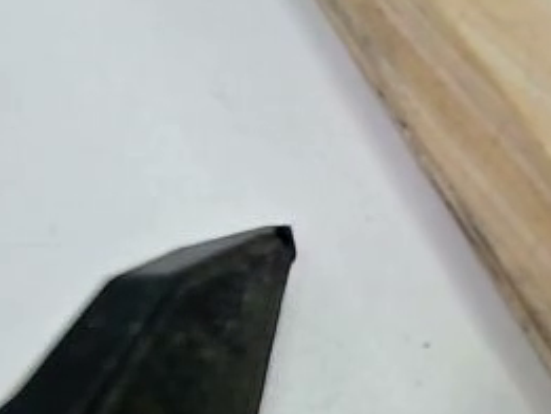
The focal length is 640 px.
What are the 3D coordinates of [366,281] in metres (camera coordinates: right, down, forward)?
(0.015, 0.013, 0.109)

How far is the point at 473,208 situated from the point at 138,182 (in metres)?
0.06

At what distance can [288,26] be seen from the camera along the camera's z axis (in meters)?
0.15

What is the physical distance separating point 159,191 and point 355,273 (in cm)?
3.5

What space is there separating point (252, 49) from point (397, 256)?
0.189 feet

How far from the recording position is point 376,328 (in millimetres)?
104

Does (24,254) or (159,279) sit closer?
(159,279)

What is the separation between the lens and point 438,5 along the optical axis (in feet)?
0.39

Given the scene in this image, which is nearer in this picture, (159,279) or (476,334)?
(159,279)

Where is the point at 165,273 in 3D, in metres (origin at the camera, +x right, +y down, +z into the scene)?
(-0.012, 0.007, 0.076)

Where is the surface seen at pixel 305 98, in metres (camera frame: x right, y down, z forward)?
(0.006, -0.023, 0.137)

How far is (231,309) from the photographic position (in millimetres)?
81

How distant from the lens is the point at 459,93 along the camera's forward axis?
11.8cm

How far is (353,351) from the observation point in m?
0.10

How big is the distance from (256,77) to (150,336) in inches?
3.15

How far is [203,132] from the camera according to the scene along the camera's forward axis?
12.5 cm

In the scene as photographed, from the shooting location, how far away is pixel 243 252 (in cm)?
8.4

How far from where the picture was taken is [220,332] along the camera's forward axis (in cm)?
7.9

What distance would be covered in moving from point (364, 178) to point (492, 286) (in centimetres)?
3.3

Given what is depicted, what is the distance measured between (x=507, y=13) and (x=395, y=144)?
35 millimetres
